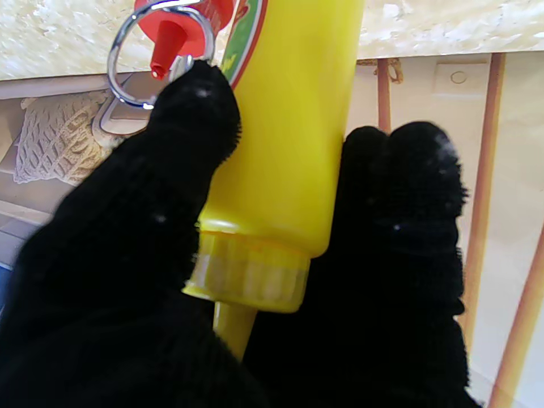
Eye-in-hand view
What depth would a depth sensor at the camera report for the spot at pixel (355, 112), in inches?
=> About 13.4 in from the camera.
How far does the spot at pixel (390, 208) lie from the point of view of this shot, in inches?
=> 3.8 in.
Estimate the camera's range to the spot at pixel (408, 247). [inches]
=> Maybe 3.7 in.
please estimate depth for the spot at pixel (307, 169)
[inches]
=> Somewhere near 4.1 in.
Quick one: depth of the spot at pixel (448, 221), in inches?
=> Somewhere near 3.6 in.
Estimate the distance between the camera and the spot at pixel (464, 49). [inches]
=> Close to 11.1 in.
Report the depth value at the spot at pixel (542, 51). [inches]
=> Close to 10.6 in.
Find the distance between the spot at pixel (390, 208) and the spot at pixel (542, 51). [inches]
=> The distance is about 11.4 in.
